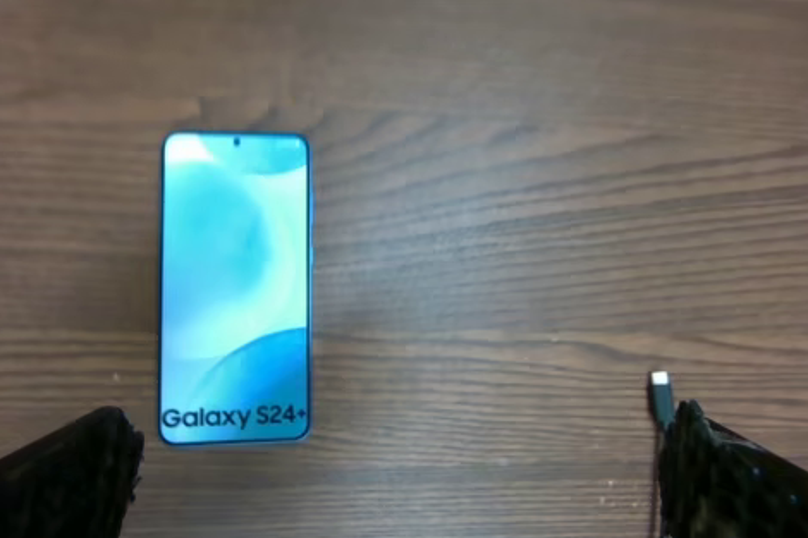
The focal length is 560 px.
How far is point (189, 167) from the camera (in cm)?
28.4
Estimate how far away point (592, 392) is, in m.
0.318
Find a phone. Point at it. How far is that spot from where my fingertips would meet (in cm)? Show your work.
Where the fingertips would meet: at (401, 439), depth ≈ 9.5 cm
Phone: at (236, 174), depth ≈ 28.7 cm
Forward = object depth - fingertip depth = 28.7 - 9.5 = 19.2 cm
Right of the fingertips ≈ -8.7 cm
Down from the fingertips ≈ -6.8 cm
Total distance = √(forward² + right² + down²) = √(19.2² + (-8.7)² + (-6.8)²) = 22.1 cm
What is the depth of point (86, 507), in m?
0.082
